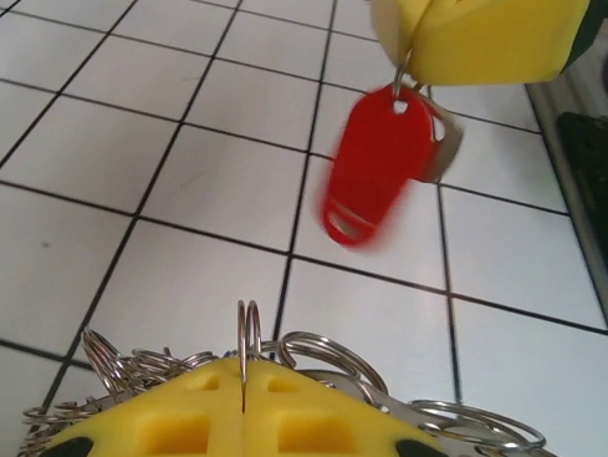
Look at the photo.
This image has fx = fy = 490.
distance from fingertips to the red-headed key located at column 387, row 146 (centimetres)? 6.6 cm
